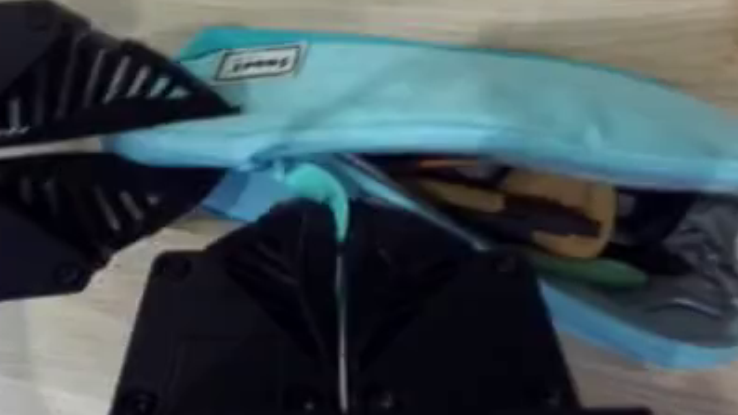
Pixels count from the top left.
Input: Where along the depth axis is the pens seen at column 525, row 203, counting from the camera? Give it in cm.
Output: Roughly 24.1 centimeters.
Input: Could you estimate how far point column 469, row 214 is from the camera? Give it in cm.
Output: Roughly 24.4 centimeters.
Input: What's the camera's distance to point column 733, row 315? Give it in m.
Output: I'd estimate 0.243 meters.
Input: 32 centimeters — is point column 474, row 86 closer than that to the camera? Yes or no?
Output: yes
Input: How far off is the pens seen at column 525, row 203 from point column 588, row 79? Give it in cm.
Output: About 4.7 centimeters apart.
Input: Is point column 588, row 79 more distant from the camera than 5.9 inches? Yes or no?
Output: yes
